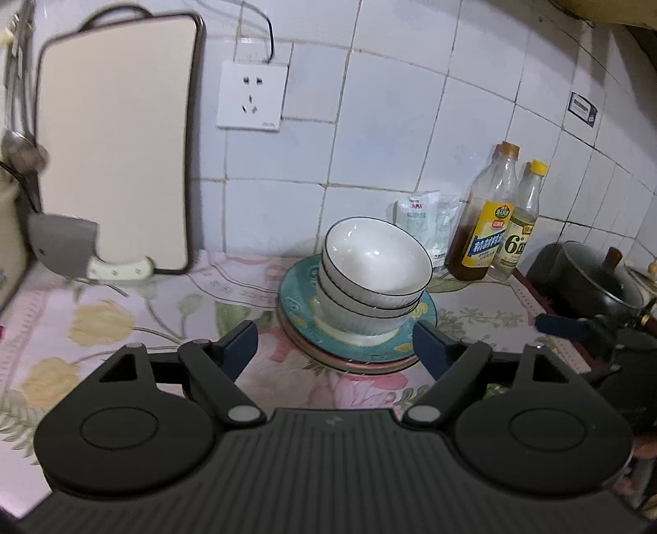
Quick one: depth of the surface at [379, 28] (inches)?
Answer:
13.1 inches
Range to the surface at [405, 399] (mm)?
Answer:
311 millimeters
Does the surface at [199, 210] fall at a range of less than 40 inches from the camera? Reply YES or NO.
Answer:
YES
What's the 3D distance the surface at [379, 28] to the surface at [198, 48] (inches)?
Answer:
9.5 inches
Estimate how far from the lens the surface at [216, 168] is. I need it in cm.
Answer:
40.9 centimeters
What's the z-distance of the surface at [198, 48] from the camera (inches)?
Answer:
11.6 inches
